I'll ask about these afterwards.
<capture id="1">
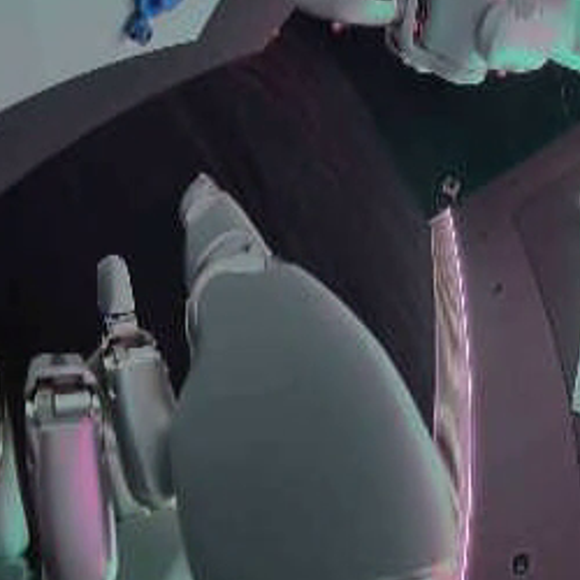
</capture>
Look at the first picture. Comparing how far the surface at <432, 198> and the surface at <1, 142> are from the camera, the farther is the surface at <432, 198>.
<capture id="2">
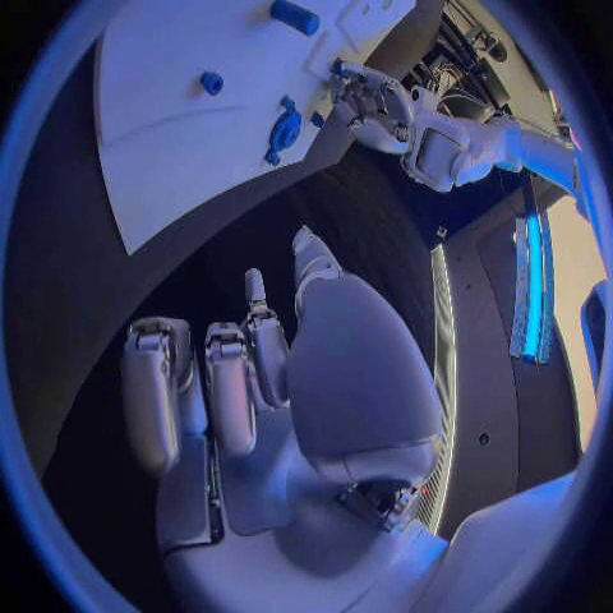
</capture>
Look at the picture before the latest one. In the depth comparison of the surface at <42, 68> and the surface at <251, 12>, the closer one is the surface at <42, 68>.
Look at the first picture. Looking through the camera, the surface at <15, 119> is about 17 cm away.
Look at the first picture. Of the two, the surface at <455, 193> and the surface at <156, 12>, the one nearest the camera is the surface at <156, 12>.
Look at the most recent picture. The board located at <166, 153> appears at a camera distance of 10 cm.
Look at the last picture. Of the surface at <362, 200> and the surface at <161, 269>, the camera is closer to the surface at <161, 269>.
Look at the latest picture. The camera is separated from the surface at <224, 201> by 26 cm.
